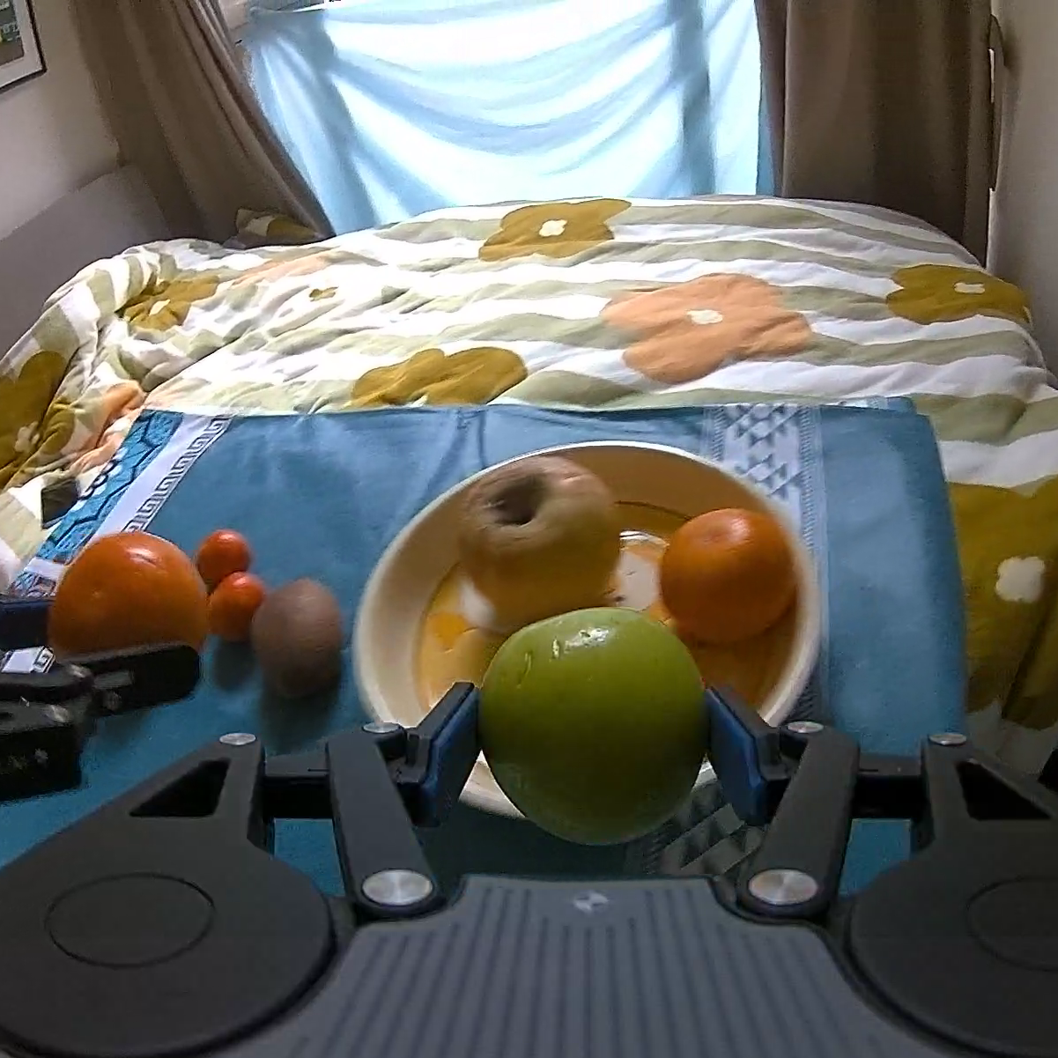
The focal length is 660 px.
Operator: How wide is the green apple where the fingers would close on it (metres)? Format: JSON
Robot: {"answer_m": 0.045}
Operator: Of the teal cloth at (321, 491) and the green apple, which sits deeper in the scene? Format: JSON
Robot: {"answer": "teal cloth"}
